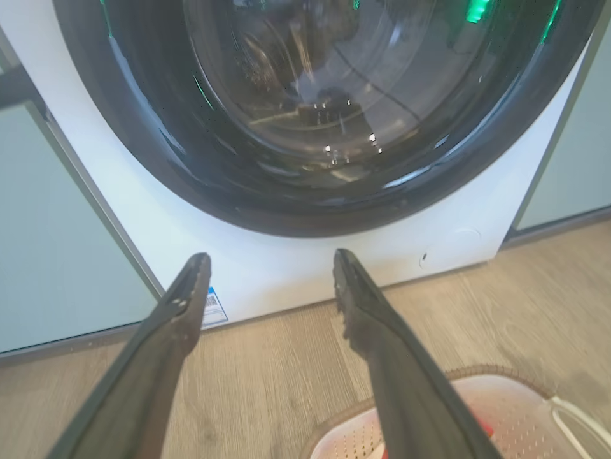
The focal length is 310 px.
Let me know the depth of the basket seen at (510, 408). about 0.371 m
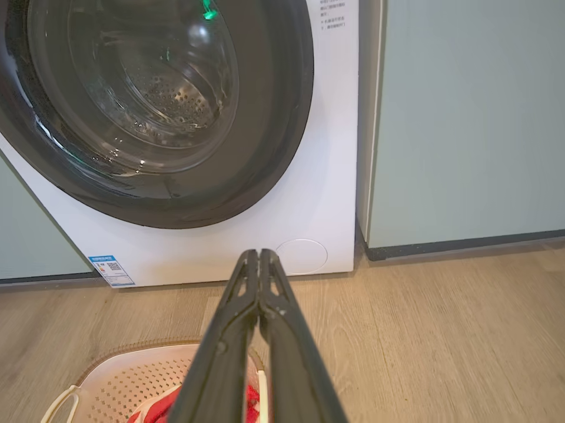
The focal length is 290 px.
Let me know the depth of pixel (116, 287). about 0.708 m
